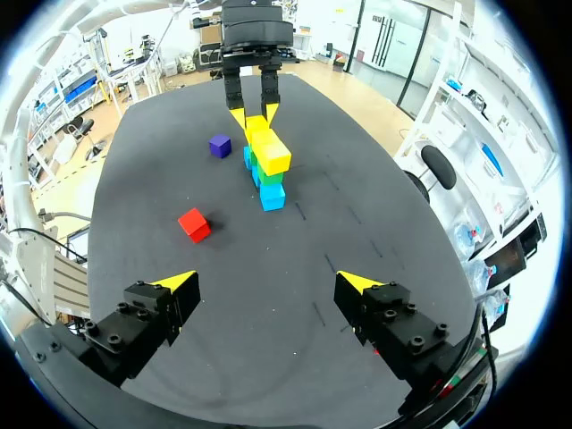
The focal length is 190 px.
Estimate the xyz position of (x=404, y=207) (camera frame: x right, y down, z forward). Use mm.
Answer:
(254, -1, 306)

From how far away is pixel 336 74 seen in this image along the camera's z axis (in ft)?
9.712

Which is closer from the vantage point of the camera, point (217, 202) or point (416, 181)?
point (217, 202)

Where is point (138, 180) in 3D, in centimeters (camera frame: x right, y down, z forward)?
(-26.3, -5.5, 29.5)

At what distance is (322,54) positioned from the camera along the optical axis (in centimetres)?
356.4

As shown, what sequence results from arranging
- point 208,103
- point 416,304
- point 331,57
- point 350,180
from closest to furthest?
point 416,304 < point 350,180 < point 208,103 < point 331,57

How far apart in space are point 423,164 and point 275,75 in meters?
1.493

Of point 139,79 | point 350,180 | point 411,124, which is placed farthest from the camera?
point 139,79

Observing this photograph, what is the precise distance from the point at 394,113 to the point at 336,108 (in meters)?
2.755

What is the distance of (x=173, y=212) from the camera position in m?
0.266

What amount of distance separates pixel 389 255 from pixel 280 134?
317mm

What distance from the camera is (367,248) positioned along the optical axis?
258 millimetres

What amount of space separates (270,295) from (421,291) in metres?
0.249

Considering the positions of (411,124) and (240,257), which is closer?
(240,257)

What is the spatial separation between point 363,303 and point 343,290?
0.022 metres

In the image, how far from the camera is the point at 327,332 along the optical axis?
0.628ft

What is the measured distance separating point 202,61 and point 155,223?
3704mm

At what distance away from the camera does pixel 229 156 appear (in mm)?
338

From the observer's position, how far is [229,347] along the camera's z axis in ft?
0.573

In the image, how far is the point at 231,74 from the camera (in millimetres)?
192

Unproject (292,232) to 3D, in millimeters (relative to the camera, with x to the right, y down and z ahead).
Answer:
(26, 34, 264)

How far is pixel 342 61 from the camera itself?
123.29 inches

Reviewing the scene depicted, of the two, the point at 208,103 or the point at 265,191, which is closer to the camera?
the point at 265,191
